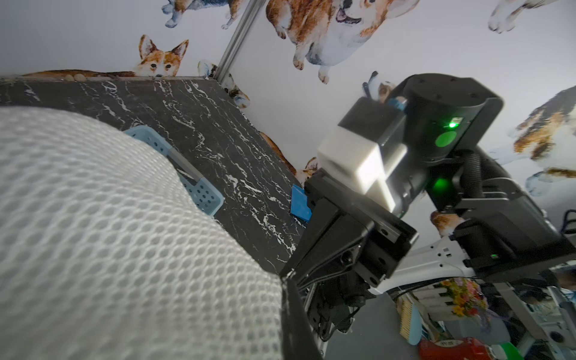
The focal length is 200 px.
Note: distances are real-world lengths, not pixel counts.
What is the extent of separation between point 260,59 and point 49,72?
551mm

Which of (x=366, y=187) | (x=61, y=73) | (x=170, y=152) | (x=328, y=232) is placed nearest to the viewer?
(x=366, y=187)

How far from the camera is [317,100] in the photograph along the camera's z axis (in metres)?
0.694

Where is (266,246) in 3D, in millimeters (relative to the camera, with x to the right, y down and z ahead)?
(-40, 171, 520)

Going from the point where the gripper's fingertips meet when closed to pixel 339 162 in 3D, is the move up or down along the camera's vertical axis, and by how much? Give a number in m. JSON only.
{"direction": "up", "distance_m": 0.058}

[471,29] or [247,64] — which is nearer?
[471,29]

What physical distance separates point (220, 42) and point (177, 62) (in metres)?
0.166

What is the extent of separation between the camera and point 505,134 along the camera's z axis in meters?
0.510

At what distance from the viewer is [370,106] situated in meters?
0.133

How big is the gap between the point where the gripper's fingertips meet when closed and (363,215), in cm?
10.8

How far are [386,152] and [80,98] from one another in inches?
23.00

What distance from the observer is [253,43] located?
2.379 feet

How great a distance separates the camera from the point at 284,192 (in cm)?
69.1

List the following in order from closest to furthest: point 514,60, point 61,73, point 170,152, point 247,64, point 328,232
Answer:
point 328,232
point 170,152
point 61,73
point 514,60
point 247,64

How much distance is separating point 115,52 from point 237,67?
0.398 m

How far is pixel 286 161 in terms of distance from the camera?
0.833 m

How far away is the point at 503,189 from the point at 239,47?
81.1cm

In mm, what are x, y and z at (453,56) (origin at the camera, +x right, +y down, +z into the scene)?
(432, -281, 506)

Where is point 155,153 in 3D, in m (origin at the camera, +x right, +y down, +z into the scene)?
(-0.063, -0.011, 0.100)

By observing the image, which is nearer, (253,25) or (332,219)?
(332,219)

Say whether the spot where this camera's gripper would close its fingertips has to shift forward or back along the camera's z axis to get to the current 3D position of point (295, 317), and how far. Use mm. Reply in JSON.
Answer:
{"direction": "back", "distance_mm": 29}

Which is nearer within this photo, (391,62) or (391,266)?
(391,266)

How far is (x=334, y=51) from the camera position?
61.9 centimetres

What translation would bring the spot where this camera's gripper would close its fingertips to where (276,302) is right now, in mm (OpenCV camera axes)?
(-2, -7, -22)

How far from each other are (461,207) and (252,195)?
0.463m

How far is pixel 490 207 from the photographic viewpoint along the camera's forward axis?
0.756 feet

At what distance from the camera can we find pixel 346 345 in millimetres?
525
